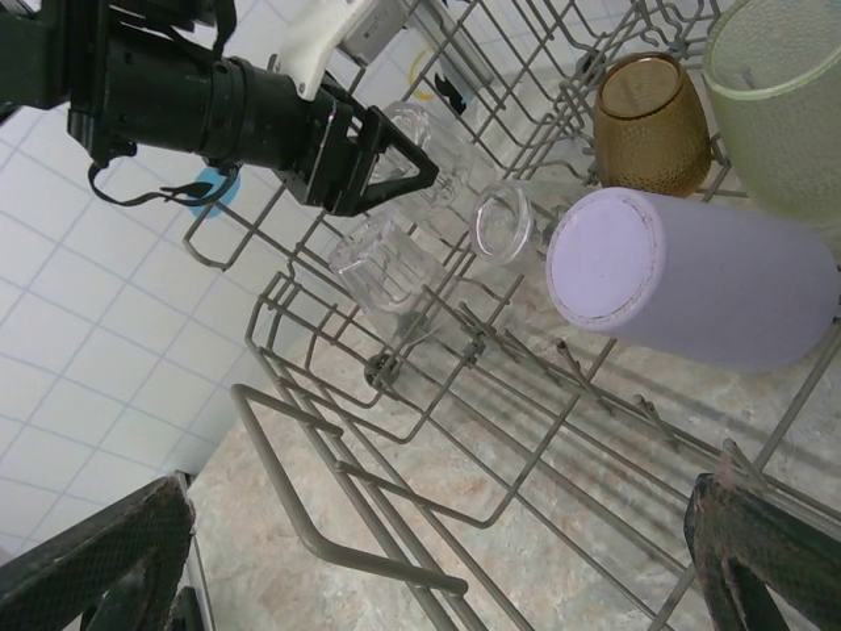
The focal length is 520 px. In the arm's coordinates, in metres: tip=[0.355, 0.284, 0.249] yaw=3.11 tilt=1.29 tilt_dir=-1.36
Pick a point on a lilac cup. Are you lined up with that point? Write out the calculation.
Lilac cup: at (697, 283)
Going straight down, the gripper lands: below the image
Gap right in the image ≈ 0.050 m
Gap up in the image ≈ 0.109 m
Image right, in the arm's axes = (cos(yaw), sin(yaw)) = (cos(3.11), sin(3.11)) = (-1.000, 0.032)
Image up, in the arm's axes = (-sin(yaw), cos(yaw)) = (-0.032, -1.000)
Move = gap right × image right + gap up × image up = 0.050 × (-1.000, 0.032) + 0.109 × (-0.032, -1.000) = (-0.053, -0.107) m
Goal = tip + move = (0.355, 0.284) + (-0.053, -0.107) = (0.302, 0.177) m
Length of the move = √((-0.053)² + (-0.107)²) = 0.119 m
Lined up (within 0.02 m)? 0.119 ≥ 0.02, so no
